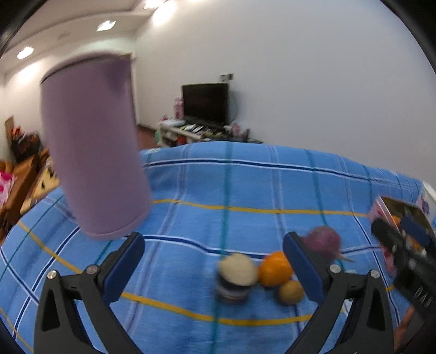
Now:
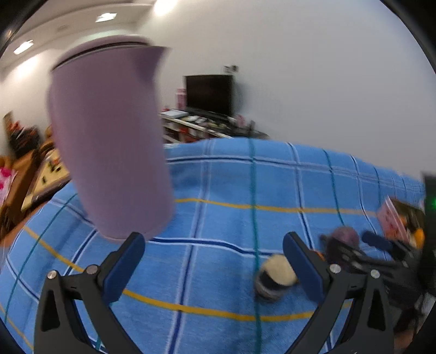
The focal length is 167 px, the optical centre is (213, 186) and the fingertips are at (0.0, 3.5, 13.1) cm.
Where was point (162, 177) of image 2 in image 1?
[135, 177]
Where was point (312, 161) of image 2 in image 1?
[293, 162]
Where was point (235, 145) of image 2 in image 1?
[212, 148]
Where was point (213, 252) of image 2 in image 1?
[178, 249]
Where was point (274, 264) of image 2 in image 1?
[232, 263]
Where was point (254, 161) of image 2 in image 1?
[230, 162]
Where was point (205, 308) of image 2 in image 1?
[160, 302]
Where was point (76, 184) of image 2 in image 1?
[63, 185]
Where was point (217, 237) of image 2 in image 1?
[184, 235]
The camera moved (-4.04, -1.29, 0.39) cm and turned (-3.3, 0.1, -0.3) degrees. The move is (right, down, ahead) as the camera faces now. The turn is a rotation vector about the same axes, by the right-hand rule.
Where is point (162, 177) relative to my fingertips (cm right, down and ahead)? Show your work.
Match in image 1: (135, 177)
Lens distortion: too large to triangulate
Estimated depth: about 19.1 cm
Right of the camera: about -6.0 cm
Down from the camera: about -1.1 cm
From the fingertips = (right, down, depth) - fingertips = (-6.0, -1.1, 19.1) - (0.0, 3.5, 13.1) = (-6.0, -4.6, 6.0) cm
If I closed now, would that point be between the fingertips? no
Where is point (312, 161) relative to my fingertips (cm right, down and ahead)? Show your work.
Match in image 1: (293, 162)
Lens distortion: too large to triangulate
Estimated depth: about 26.4 cm
Right of the camera: about 18.2 cm
Down from the camera: about -4.6 cm
From the fingertips = (right, down, depth) - fingertips = (18.2, -4.6, 26.4) - (0.0, 3.5, 13.1) = (18.2, -8.1, 13.3) cm
If I closed now, would that point be between the fingertips? no
